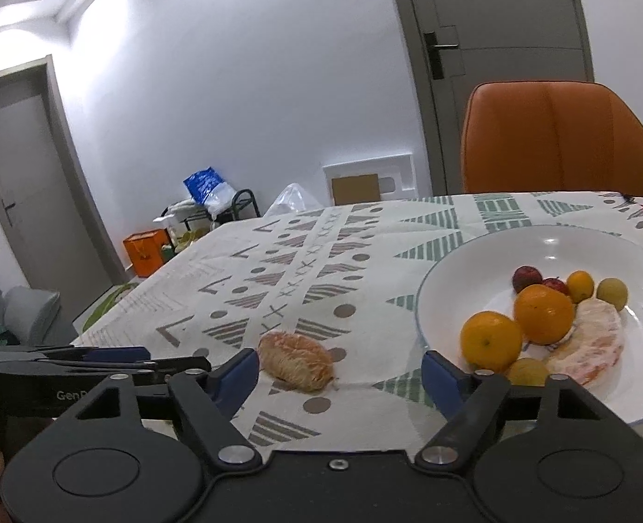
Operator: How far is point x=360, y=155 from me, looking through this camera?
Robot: Approx. 170.6 centimeters
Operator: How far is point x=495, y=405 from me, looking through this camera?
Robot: Approx. 7.0 centimeters
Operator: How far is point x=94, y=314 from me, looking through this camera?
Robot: Approx. 221.7 centimeters
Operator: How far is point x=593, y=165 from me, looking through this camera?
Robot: Approx. 55.5 centimeters
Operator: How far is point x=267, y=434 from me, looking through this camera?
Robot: Approx. 20.2 centimeters
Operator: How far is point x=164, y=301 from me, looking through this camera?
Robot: Approx. 40.4 centimeters
